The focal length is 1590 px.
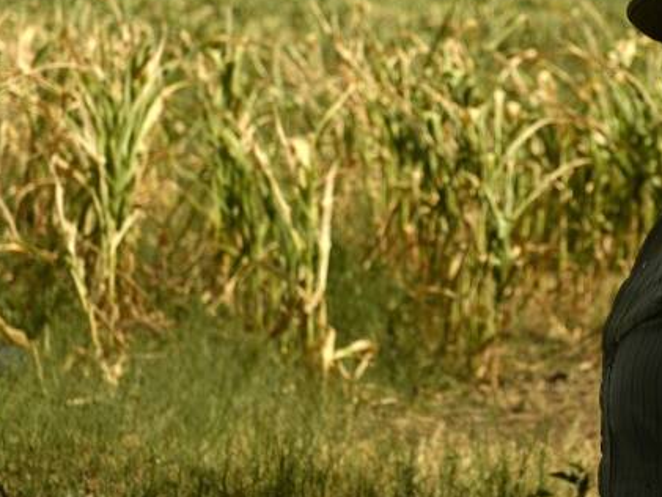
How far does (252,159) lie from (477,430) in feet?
4.44

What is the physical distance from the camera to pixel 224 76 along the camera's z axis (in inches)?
268

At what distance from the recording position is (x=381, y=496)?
4461 mm

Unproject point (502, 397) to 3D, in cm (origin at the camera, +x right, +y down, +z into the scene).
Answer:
(64, 56, 599)

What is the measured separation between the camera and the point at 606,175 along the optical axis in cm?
682

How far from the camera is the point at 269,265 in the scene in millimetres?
5725

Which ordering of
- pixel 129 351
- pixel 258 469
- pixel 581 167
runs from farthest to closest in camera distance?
pixel 581 167 → pixel 129 351 → pixel 258 469

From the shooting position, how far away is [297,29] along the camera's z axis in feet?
72.7

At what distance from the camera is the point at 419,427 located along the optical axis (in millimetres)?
5527

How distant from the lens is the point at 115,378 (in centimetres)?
533

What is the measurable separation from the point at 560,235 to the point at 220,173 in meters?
1.54

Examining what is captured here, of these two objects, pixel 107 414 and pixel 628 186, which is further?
pixel 628 186

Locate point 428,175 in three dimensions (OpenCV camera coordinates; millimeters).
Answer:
(382, -287, 6242)

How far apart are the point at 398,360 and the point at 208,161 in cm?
110

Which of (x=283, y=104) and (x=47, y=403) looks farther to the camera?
(x=283, y=104)

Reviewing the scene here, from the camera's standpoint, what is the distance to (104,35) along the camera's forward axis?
274 inches

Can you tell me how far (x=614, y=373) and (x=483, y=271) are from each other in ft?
11.6

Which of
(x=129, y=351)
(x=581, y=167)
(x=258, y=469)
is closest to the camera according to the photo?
(x=258, y=469)

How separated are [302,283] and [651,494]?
3.38 meters

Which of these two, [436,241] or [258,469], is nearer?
[258,469]

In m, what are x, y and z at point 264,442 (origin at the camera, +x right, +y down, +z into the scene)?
(-0.19, 0.56, 4.66)

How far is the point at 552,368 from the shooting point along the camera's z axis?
646 centimetres

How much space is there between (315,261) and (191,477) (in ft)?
4.74
